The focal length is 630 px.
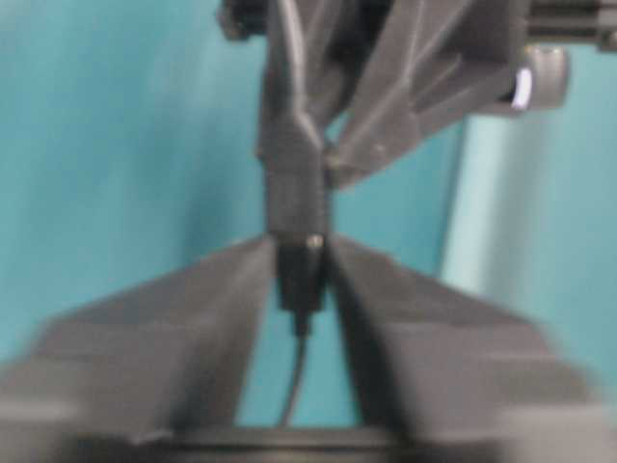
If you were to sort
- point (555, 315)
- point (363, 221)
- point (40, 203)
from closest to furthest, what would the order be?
point (40, 203)
point (363, 221)
point (555, 315)

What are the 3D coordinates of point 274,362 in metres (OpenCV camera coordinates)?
(-0.015, 0.061, 0.315)

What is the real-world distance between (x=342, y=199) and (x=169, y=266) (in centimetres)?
12.4

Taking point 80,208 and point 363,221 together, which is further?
point 363,221

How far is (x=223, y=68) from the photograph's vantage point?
27.6cm

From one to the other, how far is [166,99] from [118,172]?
0.122ft

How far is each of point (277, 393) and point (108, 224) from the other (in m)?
0.131

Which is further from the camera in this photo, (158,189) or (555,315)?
(555,315)

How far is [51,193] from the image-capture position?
0.221m

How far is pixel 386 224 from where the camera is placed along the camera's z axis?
0.387m

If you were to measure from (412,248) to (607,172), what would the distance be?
1.064 feet

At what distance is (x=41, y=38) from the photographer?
214 millimetres

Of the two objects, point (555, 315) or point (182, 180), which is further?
point (555, 315)

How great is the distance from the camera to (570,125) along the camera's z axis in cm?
57.3

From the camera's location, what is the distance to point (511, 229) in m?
0.516

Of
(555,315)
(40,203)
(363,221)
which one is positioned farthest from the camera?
(555,315)

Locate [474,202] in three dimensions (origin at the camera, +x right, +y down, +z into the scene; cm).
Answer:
(13.5, -3.1, 49.9)

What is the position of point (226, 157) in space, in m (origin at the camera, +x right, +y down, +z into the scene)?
(-0.035, -0.037, 0.281)

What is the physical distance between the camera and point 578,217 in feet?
1.919

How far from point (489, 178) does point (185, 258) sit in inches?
12.31

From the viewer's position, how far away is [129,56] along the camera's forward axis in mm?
240

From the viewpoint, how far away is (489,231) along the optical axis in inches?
20.05
